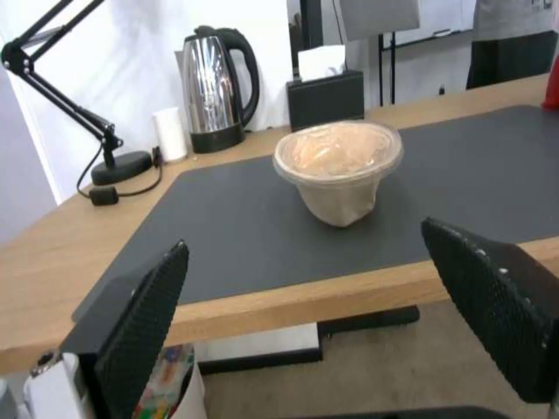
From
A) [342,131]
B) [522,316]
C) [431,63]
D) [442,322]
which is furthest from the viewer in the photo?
[431,63]

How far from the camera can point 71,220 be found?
526 millimetres

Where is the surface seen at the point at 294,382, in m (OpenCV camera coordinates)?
(0.068, 0.521, 1.189)

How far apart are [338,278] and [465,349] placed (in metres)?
1.24

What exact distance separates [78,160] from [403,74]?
8.574 feet

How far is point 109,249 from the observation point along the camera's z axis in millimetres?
405

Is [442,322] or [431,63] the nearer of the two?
[442,322]

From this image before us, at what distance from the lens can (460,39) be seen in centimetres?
243.3

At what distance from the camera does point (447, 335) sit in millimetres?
1254

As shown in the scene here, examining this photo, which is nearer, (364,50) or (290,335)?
(290,335)

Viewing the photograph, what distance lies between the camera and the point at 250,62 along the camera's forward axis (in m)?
0.75

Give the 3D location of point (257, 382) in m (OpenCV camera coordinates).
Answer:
(-0.093, 0.530, 1.214)

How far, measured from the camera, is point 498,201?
32.6 cm

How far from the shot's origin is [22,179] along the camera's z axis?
87.5 cm

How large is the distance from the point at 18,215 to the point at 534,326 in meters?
1.18

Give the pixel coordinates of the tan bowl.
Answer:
(340,169)

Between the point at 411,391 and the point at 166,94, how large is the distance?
118.0 cm

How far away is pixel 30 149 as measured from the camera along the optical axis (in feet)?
2.94
